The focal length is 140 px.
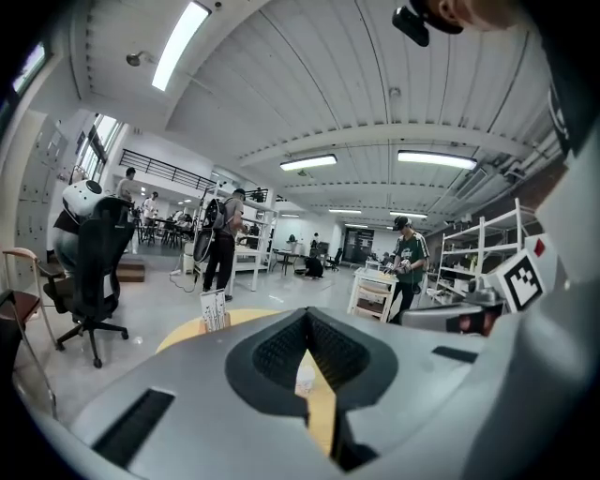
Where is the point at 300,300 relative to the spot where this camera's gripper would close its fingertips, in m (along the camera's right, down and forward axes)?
(-0.046, 1.085, 2.390)

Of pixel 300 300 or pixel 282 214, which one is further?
pixel 282 214

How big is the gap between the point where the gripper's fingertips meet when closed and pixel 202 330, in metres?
0.446

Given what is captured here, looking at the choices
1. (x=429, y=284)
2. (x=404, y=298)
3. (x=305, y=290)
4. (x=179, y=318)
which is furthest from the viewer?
(x=429, y=284)

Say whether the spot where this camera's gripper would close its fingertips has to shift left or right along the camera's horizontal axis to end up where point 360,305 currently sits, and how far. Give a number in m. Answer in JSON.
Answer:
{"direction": "right", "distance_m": 0.719}

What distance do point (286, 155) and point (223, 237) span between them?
221.9 cm

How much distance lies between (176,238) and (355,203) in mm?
6035

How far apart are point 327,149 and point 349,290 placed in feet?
10.980

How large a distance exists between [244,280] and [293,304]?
1.316 meters

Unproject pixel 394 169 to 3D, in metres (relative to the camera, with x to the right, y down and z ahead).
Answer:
(1.939, -1.485, 2.514)

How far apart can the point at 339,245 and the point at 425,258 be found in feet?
11.778

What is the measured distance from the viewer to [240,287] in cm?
253.2

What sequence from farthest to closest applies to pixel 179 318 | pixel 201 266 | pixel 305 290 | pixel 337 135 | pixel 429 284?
pixel 429 284
pixel 305 290
pixel 201 266
pixel 337 135
pixel 179 318

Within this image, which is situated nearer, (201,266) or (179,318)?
(179,318)

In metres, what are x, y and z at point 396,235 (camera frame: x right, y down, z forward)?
(3.340, -0.122, 4.528)

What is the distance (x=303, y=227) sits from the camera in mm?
5100

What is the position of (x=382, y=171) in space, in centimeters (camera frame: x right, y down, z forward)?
(175.3, -150.7, 271.3)

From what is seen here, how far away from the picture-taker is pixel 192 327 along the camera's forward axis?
0.344 m

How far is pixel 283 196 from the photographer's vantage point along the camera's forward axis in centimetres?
471.7

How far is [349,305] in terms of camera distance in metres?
1.885

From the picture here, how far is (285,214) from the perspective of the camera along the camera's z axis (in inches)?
212.98

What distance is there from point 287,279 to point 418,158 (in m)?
3.714

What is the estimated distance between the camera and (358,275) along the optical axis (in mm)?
1832

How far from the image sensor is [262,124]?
198.4 centimetres

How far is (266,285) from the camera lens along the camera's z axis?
2.944 meters

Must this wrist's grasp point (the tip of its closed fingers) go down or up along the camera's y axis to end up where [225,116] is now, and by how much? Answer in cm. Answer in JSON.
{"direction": "up", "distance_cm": 214.5}

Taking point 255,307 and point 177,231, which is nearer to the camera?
point 255,307
